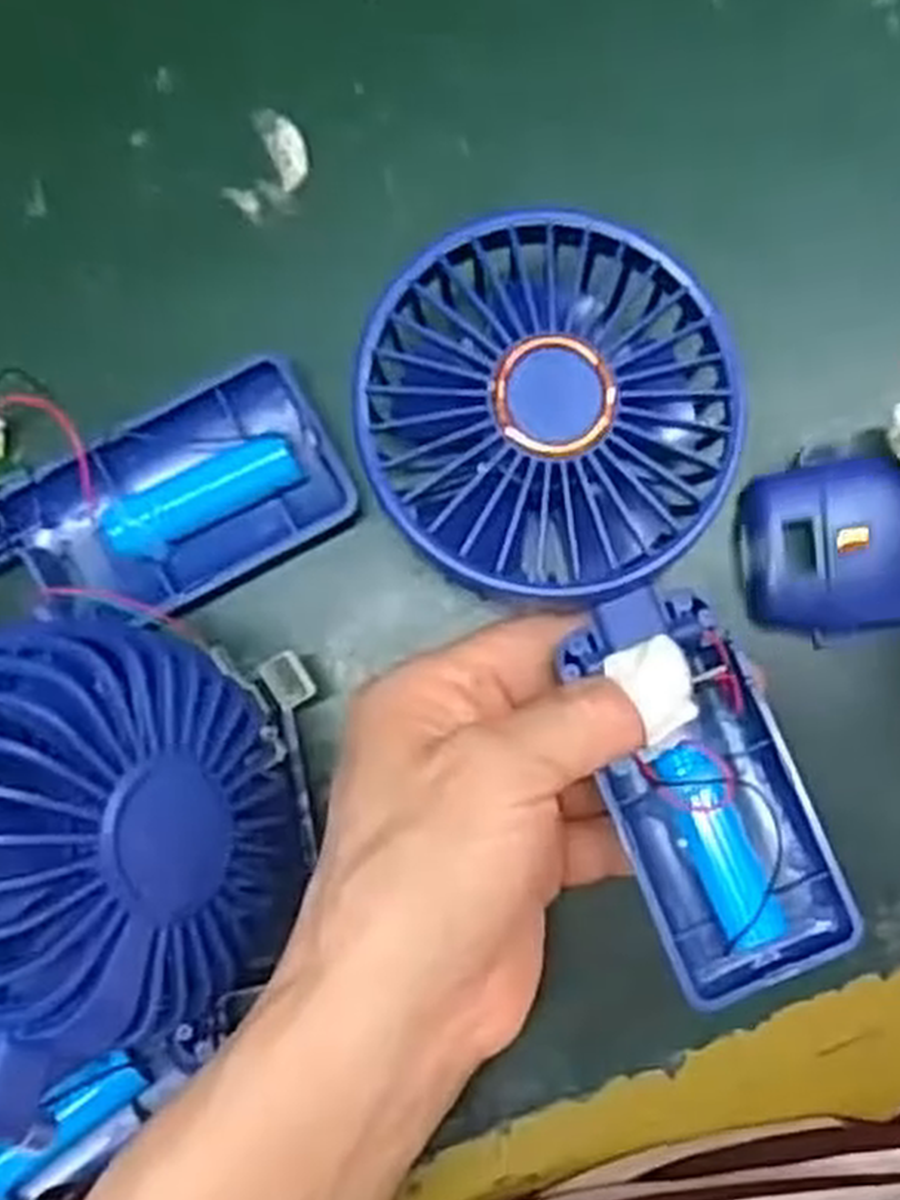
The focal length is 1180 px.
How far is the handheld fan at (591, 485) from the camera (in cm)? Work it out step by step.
Endpoints: (459, 229), (825, 962)
Physical size: about 19.3 cm
Size in the image = sqrt((825 - 459)^2 + (962 - 229)^2) = 819 px
Depth = focal length * physical size / size in the image = 1180 * 19.3 / 819 = 27.8 cm
